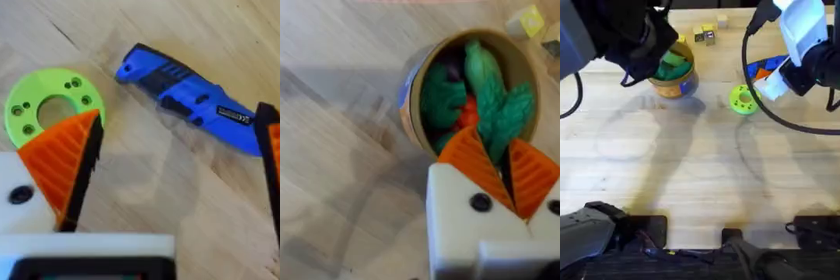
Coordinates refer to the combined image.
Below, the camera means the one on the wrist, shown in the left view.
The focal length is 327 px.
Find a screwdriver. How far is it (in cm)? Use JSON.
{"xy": [188, 102], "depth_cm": 33.8}
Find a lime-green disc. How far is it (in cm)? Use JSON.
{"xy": [54, 106], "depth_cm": 30.9}
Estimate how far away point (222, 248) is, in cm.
37.0
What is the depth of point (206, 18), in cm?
41.3
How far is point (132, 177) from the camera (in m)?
0.338
